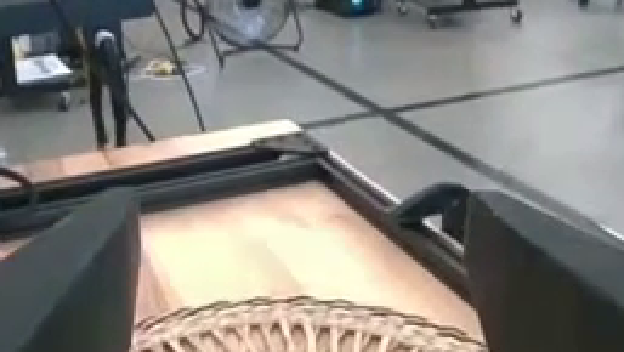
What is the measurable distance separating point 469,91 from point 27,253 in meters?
3.775

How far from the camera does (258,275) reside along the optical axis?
2.064ft

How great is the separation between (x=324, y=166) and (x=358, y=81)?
3.197 metres

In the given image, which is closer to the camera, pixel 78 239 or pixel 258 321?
pixel 78 239

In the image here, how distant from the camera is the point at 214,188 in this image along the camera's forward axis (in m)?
0.768

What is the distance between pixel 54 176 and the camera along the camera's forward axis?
783 mm

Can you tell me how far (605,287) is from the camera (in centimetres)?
7.9

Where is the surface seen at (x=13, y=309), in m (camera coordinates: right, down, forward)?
(-0.027, 0.012, 0.070)

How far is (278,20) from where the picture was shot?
190.62 inches

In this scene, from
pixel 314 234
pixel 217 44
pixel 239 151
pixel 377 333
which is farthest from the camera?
pixel 217 44

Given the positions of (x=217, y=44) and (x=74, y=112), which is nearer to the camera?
(x=74, y=112)

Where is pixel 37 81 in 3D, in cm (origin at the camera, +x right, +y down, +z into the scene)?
(-126.3, -43.0, 350.1)

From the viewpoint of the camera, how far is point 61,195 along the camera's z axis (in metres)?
0.745

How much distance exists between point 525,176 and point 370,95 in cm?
105.7

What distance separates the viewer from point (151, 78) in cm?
402.9

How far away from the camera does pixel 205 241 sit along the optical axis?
2.245 feet

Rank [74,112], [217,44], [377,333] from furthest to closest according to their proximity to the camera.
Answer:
[217,44], [74,112], [377,333]

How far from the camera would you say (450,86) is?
12.487 feet

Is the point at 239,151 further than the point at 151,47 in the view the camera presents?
No

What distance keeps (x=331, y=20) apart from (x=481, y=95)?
1761 mm

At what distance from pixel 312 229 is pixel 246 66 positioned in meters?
3.648

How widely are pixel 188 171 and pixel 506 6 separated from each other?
4672 mm

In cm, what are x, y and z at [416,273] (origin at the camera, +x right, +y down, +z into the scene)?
(7.8, 7.3, 63.0)
